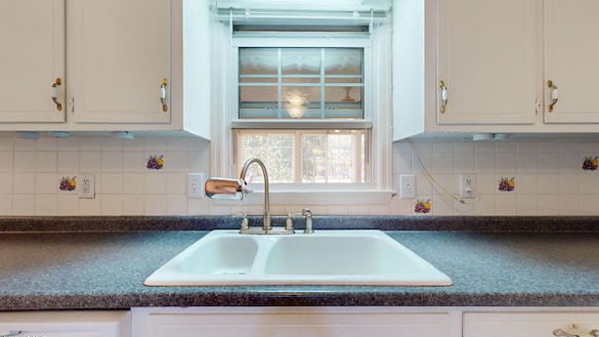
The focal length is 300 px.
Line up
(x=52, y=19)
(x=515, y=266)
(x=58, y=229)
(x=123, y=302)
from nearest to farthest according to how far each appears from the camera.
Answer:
(x=123, y=302) → (x=515, y=266) → (x=52, y=19) → (x=58, y=229)

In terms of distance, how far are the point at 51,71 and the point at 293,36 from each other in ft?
3.36

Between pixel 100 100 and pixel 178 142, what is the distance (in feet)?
1.27

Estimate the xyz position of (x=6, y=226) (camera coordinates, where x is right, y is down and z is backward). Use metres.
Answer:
(-1.33, 0.26, -1.34)

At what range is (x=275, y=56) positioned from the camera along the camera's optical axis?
1.55 metres

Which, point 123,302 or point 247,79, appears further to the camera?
point 247,79

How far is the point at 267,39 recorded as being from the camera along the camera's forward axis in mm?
1523

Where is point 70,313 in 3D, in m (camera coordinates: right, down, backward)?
(-0.56, 0.35, -0.72)

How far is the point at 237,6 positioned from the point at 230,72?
0.99ft

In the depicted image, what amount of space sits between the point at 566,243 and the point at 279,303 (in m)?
1.23

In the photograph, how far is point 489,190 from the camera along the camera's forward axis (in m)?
1.45

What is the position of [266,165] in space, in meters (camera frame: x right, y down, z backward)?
(-0.17, -0.02, -1.53)

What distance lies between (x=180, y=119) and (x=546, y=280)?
4.01 feet

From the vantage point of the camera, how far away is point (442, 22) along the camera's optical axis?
3.62 ft

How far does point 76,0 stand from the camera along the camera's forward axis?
3.56 feet

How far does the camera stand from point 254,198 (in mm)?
1434

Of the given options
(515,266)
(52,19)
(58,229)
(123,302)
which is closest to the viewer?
(123,302)

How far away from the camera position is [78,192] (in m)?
1.39

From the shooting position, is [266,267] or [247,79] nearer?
[266,267]

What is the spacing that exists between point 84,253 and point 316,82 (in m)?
1.23

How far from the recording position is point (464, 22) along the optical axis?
1106mm

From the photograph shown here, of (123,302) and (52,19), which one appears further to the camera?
(52,19)

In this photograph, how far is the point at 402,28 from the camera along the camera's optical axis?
1325 mm
